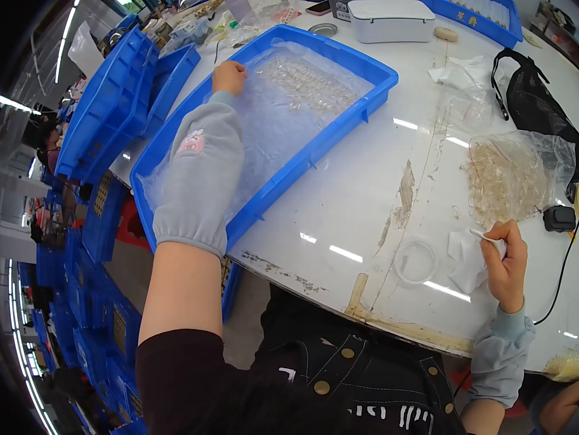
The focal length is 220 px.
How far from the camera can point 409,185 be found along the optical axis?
0.316 metres

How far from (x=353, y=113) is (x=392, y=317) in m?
0.319

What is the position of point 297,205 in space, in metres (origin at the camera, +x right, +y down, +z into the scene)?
(0.014, -0.021, 0.376)

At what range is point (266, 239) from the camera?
38.4cm

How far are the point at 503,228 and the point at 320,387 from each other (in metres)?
0.280

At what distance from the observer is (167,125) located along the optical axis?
46.2cm

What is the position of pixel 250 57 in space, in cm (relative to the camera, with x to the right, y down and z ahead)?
(-11.2, -40.3, 45.1)

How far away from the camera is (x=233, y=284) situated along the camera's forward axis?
113.7cm

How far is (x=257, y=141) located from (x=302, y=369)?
38.4 cm

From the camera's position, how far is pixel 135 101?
1.408 feet

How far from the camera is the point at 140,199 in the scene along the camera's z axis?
17.62 inches

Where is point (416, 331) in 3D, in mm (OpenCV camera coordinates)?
(195, 181, 274)

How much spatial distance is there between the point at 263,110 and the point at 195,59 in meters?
0.466

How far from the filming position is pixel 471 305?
0.247 metres

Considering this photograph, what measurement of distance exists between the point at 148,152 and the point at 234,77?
29.1cm

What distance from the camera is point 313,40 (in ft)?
1.223

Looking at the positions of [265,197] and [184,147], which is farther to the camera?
[265,197]

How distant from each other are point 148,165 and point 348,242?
0.527m

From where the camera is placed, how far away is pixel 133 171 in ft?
1.544
